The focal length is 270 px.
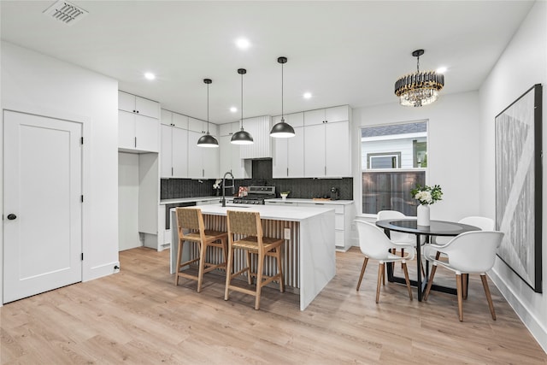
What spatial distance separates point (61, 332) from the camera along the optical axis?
2250 mm

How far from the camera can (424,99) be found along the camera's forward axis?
2.80 m

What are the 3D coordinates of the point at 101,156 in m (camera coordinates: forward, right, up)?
(3.59, -2.33, 0.36)

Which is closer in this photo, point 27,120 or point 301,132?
point 27,120

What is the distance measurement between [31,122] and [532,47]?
500 centimetres

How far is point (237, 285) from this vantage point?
324cm

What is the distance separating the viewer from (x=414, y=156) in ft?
15.9

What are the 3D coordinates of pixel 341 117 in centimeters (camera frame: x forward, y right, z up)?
(513, 131, 125)

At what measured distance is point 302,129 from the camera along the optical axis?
5.57 metres

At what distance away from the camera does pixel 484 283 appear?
8.00ft

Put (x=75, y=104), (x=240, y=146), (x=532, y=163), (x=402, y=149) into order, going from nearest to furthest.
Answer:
(x=532, y=163) → (x=75, y=104) → (x=402, y=149) → (x=240, y=146)

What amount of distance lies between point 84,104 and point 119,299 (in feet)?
8.04

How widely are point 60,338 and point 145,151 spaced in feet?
11.0

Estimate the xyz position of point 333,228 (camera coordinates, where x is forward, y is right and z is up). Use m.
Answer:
(3.44, 0.78, -0.60)

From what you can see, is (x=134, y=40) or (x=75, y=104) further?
(x=75, y=104)

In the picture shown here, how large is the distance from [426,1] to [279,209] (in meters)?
2.48

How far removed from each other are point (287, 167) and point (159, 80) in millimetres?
2978

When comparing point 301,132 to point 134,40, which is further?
point 301,132

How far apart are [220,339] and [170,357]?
1.28 ft

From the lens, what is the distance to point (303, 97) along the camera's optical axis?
4676 mm

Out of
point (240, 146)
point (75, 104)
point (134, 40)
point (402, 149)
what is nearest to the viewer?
point (134, 40)

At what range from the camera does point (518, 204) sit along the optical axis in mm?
2496

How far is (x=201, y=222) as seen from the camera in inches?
120
